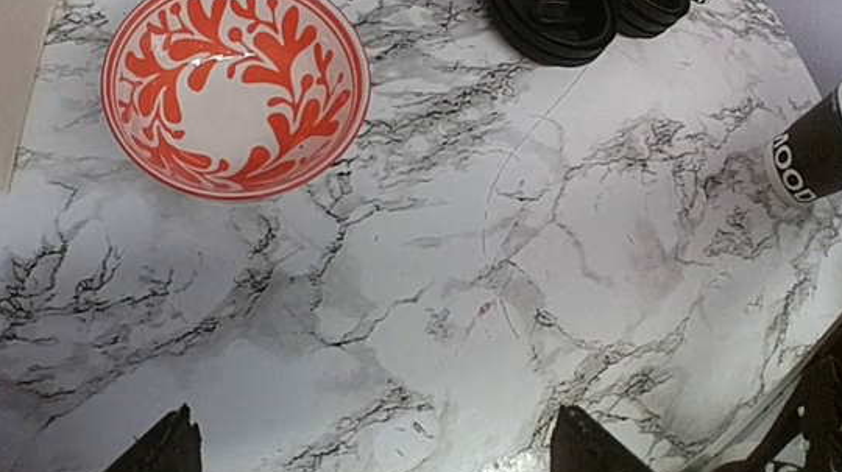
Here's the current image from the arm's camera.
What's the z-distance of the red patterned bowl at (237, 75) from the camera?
The camera is 0.259m from the red patterned bowl at (237, 75).

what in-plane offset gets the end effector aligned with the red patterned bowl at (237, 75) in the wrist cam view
The move is 0.069m to the left and 0.022m up.

